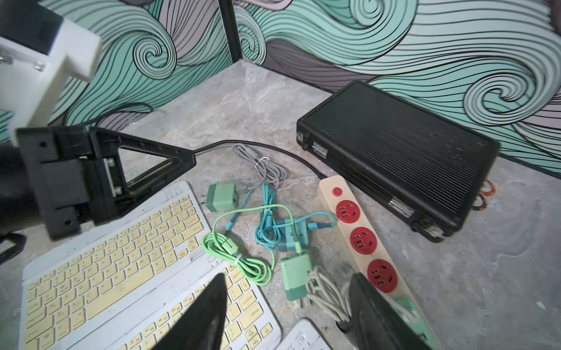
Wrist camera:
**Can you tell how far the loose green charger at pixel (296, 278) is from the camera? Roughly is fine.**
0.25 m

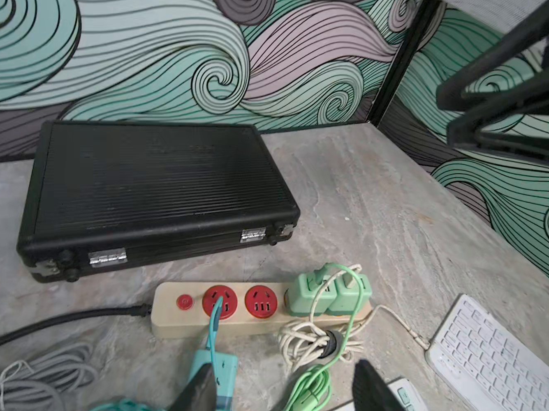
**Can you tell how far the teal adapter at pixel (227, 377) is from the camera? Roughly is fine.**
0.25 m

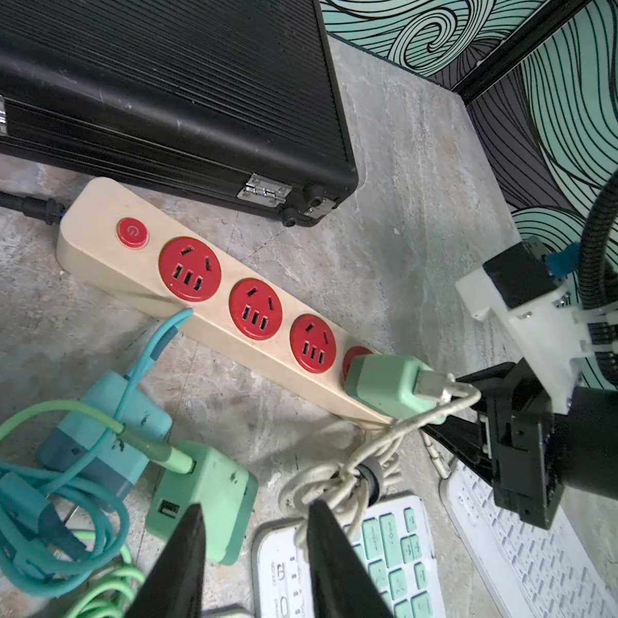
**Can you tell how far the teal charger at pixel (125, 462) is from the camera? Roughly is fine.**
0.15 m

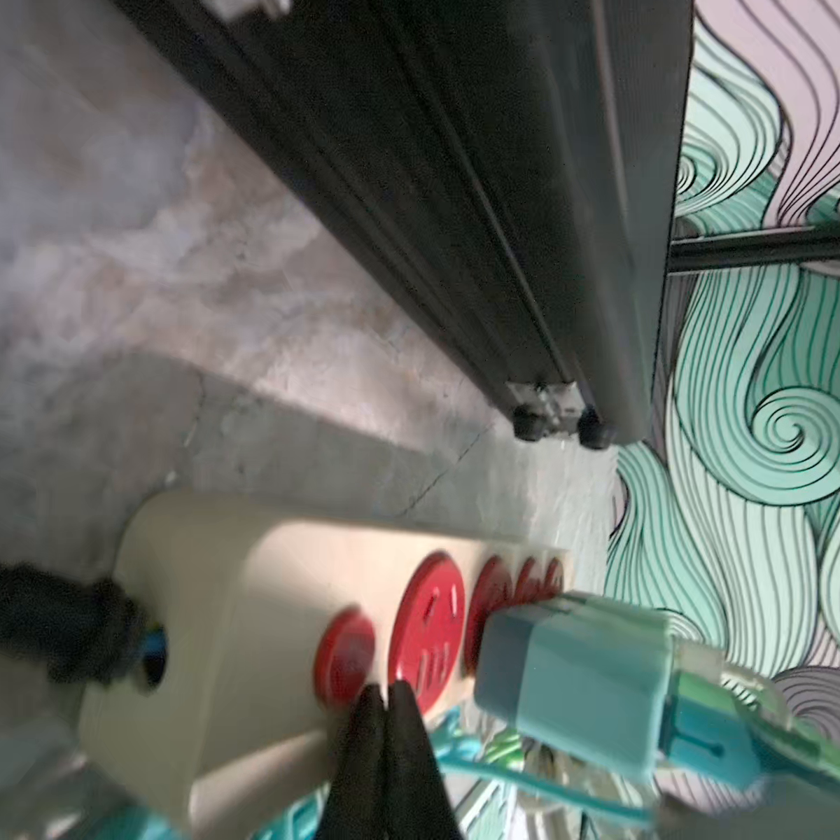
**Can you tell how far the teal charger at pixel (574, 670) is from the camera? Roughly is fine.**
0.12 m

